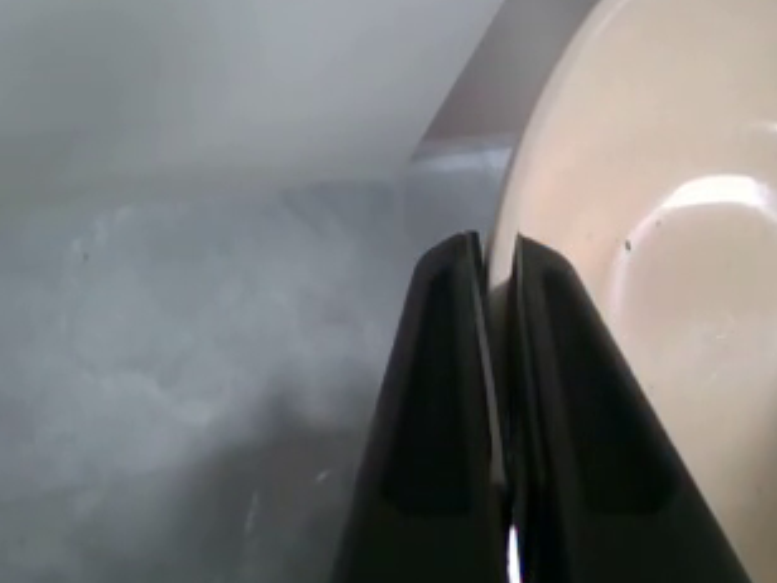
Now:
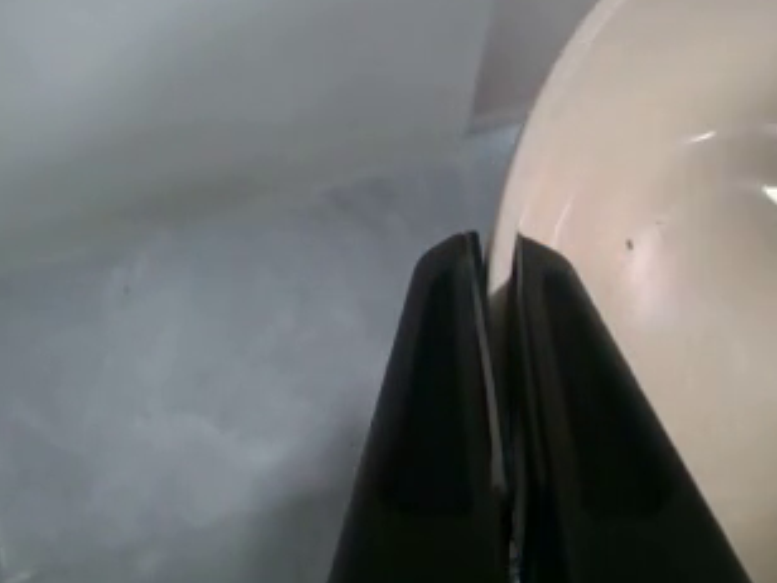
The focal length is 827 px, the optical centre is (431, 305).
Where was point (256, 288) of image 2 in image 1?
[204, 267]
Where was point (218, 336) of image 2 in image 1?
[166, 306]
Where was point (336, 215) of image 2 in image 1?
[281, 211]
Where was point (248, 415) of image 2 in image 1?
[188, 377]
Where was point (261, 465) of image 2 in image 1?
[196, 423]
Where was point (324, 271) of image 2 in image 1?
[266, 258]
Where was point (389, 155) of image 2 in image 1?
[347, 162]
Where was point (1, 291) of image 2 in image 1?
out of view
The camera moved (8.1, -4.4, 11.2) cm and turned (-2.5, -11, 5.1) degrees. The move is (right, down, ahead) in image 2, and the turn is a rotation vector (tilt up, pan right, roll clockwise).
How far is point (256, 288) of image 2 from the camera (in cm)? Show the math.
Same point in image 1: (204, 267)
Lens distortion: small
With the camera's turn undone = (204, 267) rotated by (2.5, 11, -5.1) degrees = (364, 245)
Parallax in x = 364 - 256 = 108 px
Pixels from centre = 364 - 431 = -67 px
Depth = (focal length * move right - pixels from centre * move ahead) / parallax = (827 * 8.1 - (-67) * 11.2) / 108 = (6698.7 - (-750.4)) / 108 = 7449.1 / 108 = 69.0 cm
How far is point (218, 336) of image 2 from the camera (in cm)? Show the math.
Same point in image 1: (166, 306)
Lens distortion: small
With the camera's turn undone = (166, 306) rotated by (2.5, 11, -5.1) degrees = (332, 286)
Parallax in x = 332 - 218 = 114 px
Pixels from centre = 332 - 431 = -99 px
Depth = (focal length * move right - pixels from centre * move ahead) / parallax = (827 * 8.1 - (-99) * 11.2) / 114 = (6698.7 - (-1108.8)) / 114 = 7807.5 / 114 = 68.5 cm
